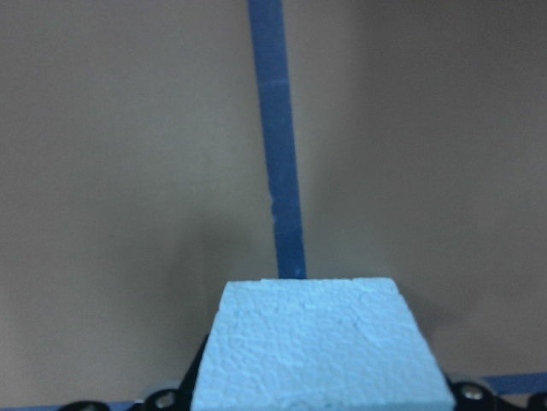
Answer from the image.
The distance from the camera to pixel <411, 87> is 12.3 cm.
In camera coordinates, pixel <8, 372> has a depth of 16.2 cm.
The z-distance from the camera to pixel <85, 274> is 14.7 cm.
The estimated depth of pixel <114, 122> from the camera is 12.9 cm.
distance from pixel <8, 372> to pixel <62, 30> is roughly 13.7 cm
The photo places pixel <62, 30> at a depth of 12.0 cm.
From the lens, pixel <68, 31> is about 12.0 cm away.
